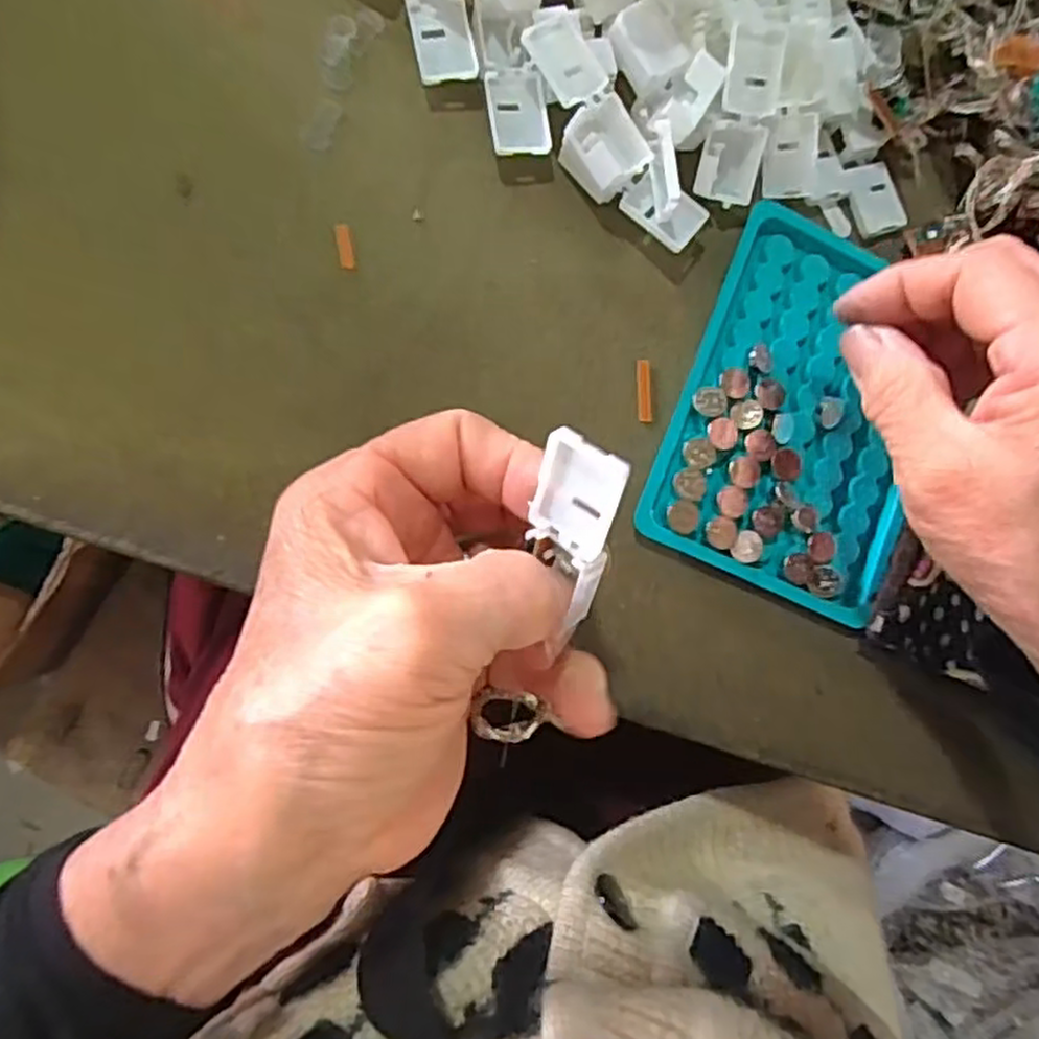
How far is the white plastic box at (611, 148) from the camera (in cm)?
26.7
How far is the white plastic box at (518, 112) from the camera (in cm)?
26.5
